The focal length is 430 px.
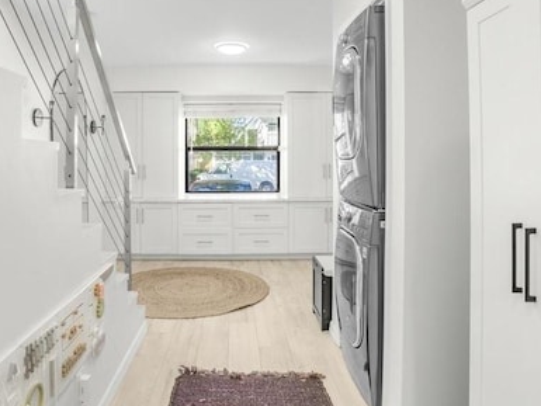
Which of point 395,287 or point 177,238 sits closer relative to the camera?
point 395,287

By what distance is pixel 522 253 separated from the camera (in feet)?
4.03

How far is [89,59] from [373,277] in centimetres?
406

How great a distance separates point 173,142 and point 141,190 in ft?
2.36

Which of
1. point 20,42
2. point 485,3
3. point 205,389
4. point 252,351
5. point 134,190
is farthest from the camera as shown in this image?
point 134,190

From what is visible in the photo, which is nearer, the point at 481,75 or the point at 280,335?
the point at 481,75

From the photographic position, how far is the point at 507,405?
1.34 meters

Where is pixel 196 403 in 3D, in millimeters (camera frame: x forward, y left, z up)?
(2233, 386, -1010)

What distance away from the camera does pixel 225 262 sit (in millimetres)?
5230

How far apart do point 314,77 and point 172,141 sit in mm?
1959

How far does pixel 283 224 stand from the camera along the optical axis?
17.6ft

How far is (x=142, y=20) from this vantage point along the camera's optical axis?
11.3ft

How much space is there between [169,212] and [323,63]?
266 cm

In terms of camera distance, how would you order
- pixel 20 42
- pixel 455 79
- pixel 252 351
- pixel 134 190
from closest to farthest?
pixel 455 79
pixel 252 351
pixel 20 42
pixel 134 190

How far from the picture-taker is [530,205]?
47.0 inches

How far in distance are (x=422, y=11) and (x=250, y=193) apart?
13.4ft

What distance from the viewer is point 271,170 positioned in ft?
18.7

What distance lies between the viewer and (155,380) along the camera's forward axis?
2.46 metres

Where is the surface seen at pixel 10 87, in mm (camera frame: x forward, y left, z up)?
(1152, 752, 333)

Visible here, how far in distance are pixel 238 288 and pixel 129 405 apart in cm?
201

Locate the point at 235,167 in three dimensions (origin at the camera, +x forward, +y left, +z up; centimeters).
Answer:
(564, 48, 48)

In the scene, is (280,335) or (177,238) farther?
(177,238)

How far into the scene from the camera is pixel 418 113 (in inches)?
71.4
